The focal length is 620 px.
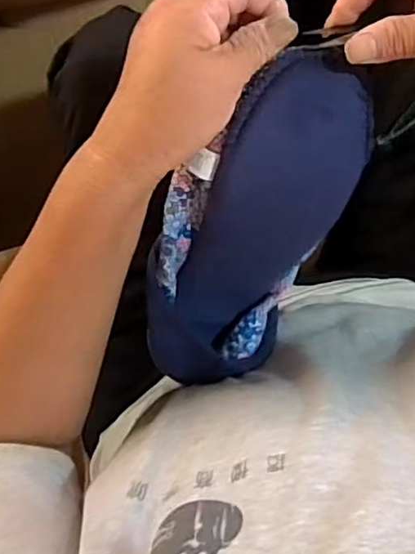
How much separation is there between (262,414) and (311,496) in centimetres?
7.2

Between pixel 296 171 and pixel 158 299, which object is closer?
pixel 296 171

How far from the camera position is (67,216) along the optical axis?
332 millimetres

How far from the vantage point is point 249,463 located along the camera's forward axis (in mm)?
317

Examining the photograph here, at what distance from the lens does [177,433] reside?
0.36 meters

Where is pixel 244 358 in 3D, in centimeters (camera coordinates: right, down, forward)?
(2.8, 5.6, 45.1)

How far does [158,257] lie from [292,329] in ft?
0.38

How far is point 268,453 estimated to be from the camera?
0.32 metres

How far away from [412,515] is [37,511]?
0.613 ft

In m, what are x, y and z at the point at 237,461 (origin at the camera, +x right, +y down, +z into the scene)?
(0.016, 0.090, 0.322)

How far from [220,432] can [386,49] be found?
22.5 cm

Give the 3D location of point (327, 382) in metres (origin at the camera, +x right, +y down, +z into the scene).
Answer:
(0.074, 0.062, 0.376)

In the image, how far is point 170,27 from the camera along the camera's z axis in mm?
299

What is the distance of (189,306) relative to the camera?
0.42 meters

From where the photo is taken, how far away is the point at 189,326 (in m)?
0.42

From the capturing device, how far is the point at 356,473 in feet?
0.96

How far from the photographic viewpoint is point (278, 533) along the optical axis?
0.881 ft

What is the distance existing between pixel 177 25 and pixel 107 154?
7.4cm

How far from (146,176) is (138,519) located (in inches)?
6.54
